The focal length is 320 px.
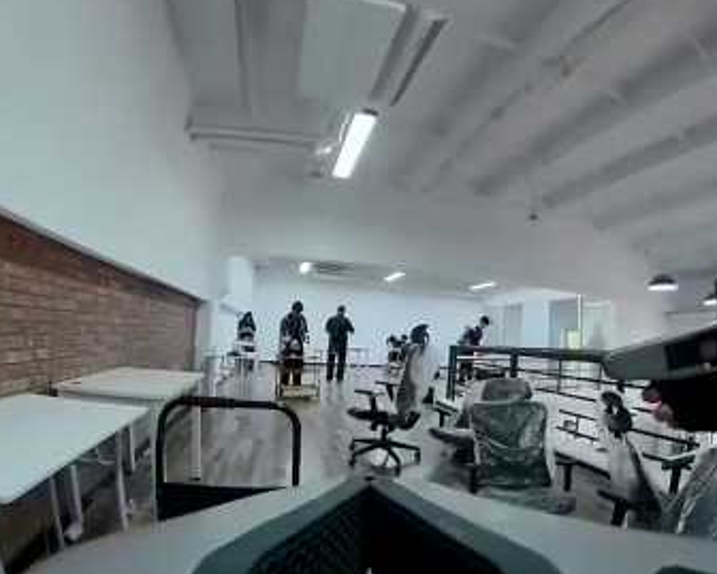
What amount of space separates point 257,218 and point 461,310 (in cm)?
360.1

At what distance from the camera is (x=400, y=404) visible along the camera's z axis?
7.978ft

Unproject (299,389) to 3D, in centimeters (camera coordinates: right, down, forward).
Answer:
(-93.2, 161.1, 486.0)

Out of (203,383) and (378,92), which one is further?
(203,383)

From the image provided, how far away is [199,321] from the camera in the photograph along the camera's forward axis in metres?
3.965

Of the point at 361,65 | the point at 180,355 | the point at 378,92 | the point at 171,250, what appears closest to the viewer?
the point at 361,65

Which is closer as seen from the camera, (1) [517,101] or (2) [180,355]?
(1) [517,101]

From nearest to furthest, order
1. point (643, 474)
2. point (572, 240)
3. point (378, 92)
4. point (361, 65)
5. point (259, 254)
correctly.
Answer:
point (643, 474) → point (361, 65) → point (378, 92) → point (259, 254) → point (572, 240)

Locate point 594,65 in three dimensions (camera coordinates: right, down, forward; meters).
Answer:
(2.103, -2.073, 2.276)

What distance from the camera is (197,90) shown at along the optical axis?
8.269 feet

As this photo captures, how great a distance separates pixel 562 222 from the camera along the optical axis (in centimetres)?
513.2

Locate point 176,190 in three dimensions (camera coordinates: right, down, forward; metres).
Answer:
(-1.525, -0.837, 2.491)

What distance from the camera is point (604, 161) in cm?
371.5

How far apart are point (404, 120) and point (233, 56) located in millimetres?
1909

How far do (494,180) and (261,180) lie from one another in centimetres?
338.8

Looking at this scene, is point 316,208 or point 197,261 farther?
point 316,208

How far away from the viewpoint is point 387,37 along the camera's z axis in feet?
5.412

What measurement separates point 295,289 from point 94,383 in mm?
4044

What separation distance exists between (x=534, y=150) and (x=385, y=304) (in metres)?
3.201

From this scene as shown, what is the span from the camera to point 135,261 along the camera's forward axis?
185.8cm

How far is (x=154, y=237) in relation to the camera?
2143 millimetres

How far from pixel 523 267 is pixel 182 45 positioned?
16.723ft

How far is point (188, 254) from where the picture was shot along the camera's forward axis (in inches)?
118.58
